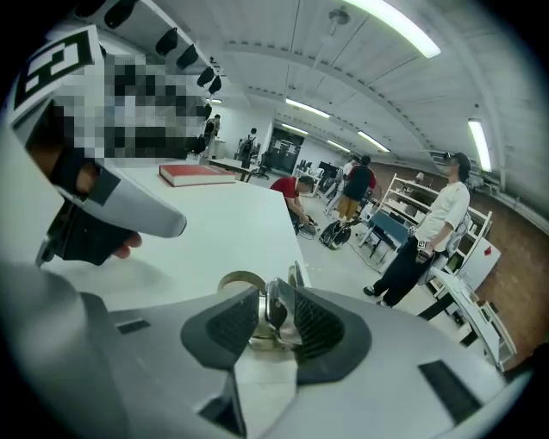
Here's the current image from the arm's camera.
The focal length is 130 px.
> What depth would a depth sensor at the camera report for the spot at column 293, row 260?
21.6 centimetres
> Which is further into the scene, the spot at column 251, row 241 or the spot at column 346, row 264?
the spot at column 346, row 264
> Is the camera more than 400 centimetres away from the spot at column 319, row 194?
yep
> Depth to the spot at column 261, row 201, please.
42.7 centimetres
